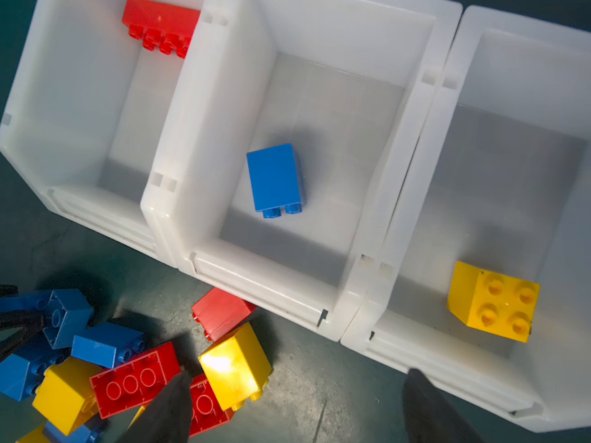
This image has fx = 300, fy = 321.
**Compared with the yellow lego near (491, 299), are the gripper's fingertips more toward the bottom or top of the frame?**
bottom

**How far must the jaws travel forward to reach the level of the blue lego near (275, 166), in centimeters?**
13.5

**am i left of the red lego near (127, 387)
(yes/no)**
no

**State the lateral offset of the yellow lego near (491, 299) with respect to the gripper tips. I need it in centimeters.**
11.6 right

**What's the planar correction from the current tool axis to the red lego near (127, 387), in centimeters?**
12.4 left, then 12.7 down

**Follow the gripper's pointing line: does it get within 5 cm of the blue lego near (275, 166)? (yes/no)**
yes

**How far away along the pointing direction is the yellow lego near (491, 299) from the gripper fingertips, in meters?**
0.072

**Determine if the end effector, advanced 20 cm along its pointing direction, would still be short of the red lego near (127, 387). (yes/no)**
no

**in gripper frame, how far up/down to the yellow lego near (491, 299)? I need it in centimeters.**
2.8 down

